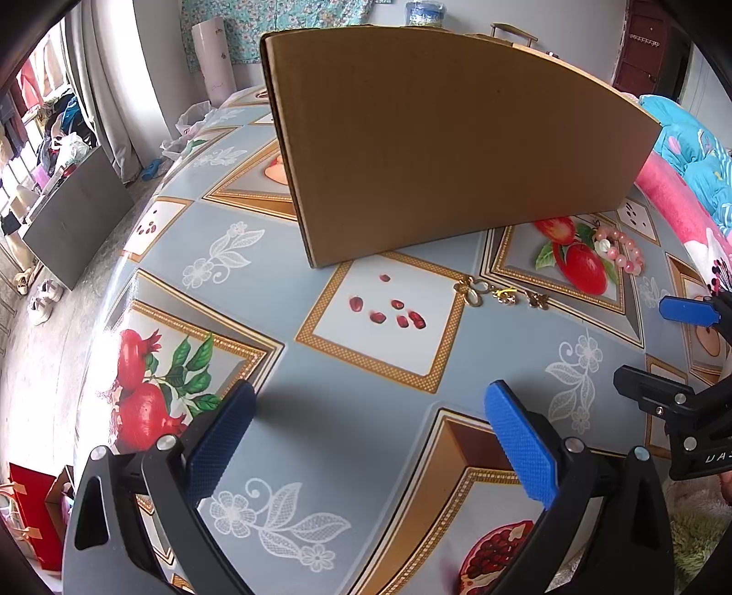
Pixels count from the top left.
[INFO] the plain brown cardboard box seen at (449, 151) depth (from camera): 101 mm
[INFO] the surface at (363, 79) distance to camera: 67 mm
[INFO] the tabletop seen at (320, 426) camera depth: 106 mm
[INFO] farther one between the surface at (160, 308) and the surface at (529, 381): The surface at (160, 308)
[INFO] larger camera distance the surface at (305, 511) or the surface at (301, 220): The surface at (301, 220)
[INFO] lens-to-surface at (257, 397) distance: 112 mm
